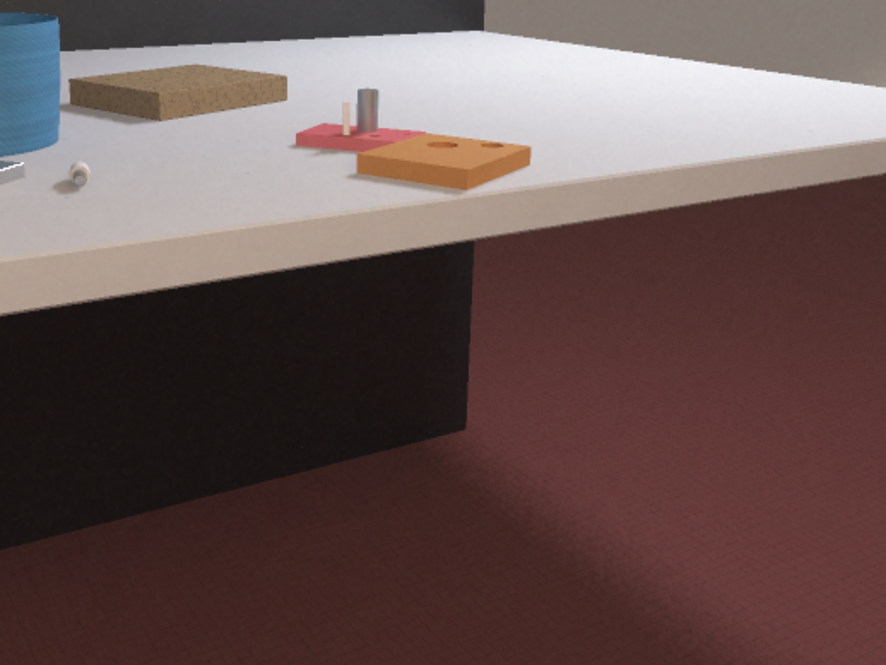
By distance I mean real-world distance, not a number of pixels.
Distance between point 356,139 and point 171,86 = 22.4 cm
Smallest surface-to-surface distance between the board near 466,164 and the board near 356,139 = 0.4 cm
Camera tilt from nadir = 69°
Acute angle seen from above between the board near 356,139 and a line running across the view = 19°
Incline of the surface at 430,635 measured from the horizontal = 0°
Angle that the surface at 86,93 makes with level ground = 90°
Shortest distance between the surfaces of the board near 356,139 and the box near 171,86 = 14.0 cm
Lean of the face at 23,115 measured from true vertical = 5°
